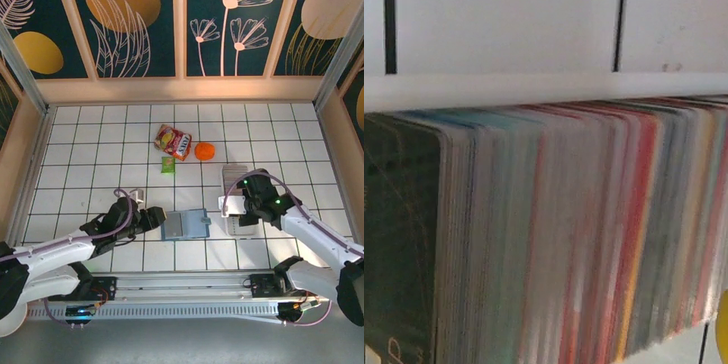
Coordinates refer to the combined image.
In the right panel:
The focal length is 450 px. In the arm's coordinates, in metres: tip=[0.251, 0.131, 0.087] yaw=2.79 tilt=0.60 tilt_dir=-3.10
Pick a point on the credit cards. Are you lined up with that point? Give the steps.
Credit cards: at (591, 237)
Going straight down, the gripper lands at: (470, 279)
Gap right in the image: about 0.039 m
Gap up in the image: about 0.001 m
Image right, in the arm's axes = (cos(yaw), sin(yaw)) = (cos(2.79), sin(2.79)) = (-0.939, 0.344)
Image up, in the arm's axes = (-sin(yaw), cos(yaw)) = (-0.344, -0.939)
Move = gap right * image right + gap up * image up = 0.039 * (-0.939, 0.344) + 0.001 * (-0.344, -0.939) = (-0.037, 0.012) m
New position = tip + move = (0.251, 0.131) + (-0.037, 0.012) = (0.214, 0.143) m
Distance to move = sqrt((-0.037)^2 + 0.012^2) = 0.039 m
Lined up (within 0.02 m)? 0.039 >= 0.02, so no
